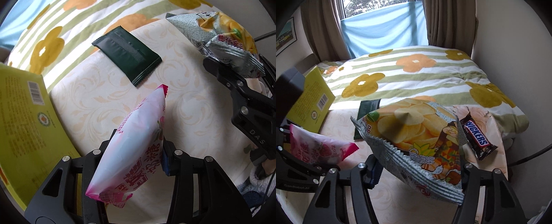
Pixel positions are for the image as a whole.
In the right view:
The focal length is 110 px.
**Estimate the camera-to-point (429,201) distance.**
~0.105 meters

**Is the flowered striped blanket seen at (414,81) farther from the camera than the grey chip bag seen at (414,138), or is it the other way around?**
the flowered striped blanket

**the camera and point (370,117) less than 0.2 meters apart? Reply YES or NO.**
YES

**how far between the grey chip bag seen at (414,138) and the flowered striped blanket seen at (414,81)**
~0.532 meters

